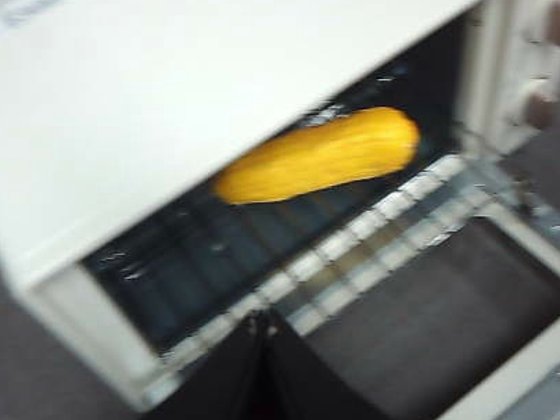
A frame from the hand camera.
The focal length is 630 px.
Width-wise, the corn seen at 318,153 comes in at 3.9 centimetres.
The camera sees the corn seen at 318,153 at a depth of 38.2 centimetres.
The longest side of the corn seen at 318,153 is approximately 13.2 centimetres.
